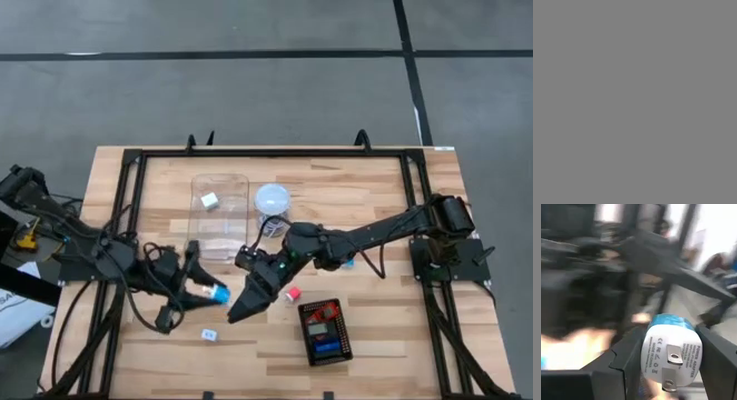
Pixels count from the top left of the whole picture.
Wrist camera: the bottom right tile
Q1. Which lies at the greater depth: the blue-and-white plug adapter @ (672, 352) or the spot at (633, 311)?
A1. the spot at (633, 311)

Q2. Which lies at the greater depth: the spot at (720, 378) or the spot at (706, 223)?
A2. the spot at (706, 223)

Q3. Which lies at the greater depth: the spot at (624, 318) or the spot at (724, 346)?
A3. the spot at (624, 318)

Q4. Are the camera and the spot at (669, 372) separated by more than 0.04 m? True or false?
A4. true

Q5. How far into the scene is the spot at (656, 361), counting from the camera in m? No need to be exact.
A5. 0.09 m

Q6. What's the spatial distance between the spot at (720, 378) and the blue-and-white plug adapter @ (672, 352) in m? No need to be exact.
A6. 0.02 m

